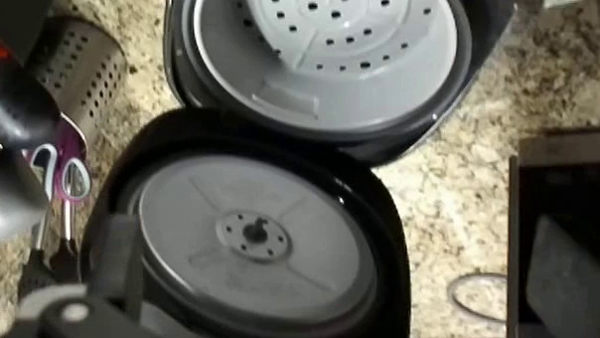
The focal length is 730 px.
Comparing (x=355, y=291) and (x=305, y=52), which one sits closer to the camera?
(x=355, y=291)

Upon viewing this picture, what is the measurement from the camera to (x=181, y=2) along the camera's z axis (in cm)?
53.3

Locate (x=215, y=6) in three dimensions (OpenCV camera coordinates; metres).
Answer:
(-0.066, -0.126, 0.558)

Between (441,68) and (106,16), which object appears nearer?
(441,68)

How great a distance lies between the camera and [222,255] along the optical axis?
20.05 inches

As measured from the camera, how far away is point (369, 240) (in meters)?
0.577

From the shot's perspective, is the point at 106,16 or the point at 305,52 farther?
the point at 106,16

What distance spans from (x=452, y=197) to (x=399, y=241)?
13.99 inches

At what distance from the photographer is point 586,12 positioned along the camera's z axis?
0.684m

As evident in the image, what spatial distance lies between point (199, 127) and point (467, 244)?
49.8 cm

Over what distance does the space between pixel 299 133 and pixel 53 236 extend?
324 mm

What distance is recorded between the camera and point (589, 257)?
0.147 m

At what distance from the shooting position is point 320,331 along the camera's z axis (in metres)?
0.477

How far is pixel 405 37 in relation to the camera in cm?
59.4

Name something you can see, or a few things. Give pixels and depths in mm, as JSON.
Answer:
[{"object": "lid", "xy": [389, 278], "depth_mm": 546}]

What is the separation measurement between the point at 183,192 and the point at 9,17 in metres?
0.287

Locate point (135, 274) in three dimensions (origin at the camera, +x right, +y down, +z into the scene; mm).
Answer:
(-30, 19, 130)

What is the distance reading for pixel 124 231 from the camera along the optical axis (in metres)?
0.144
